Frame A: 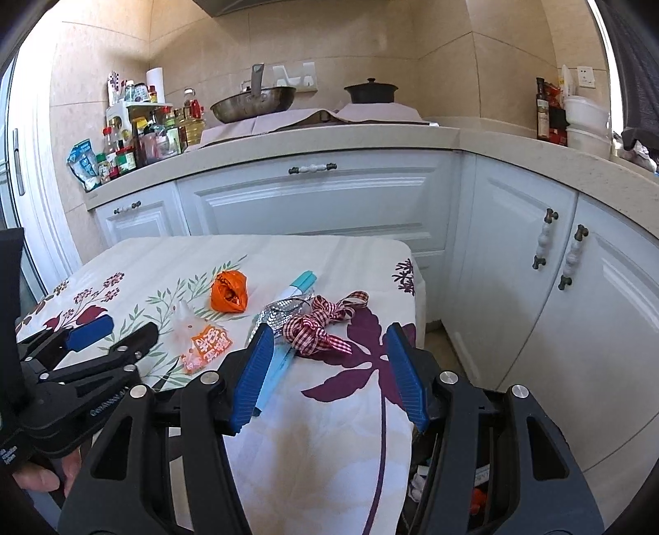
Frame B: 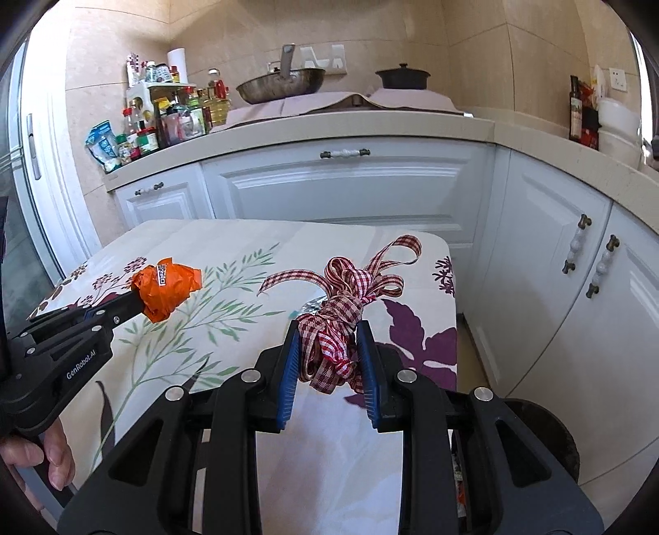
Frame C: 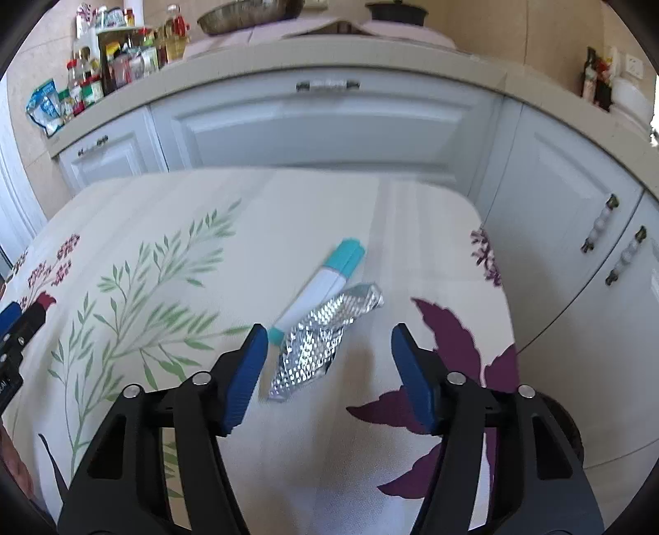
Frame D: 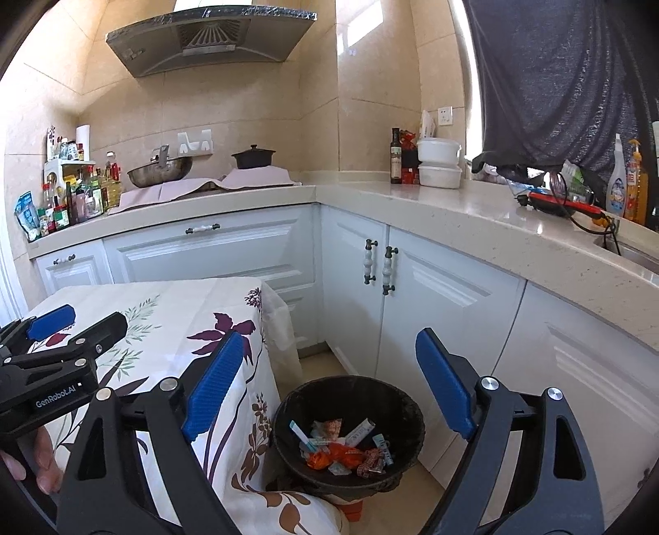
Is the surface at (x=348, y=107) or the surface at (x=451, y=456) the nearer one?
the surface at (x=451, y=456)

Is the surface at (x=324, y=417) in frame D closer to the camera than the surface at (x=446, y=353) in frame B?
no

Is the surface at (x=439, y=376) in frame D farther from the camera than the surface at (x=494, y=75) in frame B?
no

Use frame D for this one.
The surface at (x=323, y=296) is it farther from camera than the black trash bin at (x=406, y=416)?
yes

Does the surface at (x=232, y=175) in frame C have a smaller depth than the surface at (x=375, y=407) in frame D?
yes

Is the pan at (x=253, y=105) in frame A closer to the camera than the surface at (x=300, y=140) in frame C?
no

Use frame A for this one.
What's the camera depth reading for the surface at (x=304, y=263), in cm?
34.3 cm

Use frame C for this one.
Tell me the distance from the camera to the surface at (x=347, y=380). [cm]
12.3 cm

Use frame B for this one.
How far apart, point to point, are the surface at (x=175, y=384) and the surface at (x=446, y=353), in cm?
23.9 cm

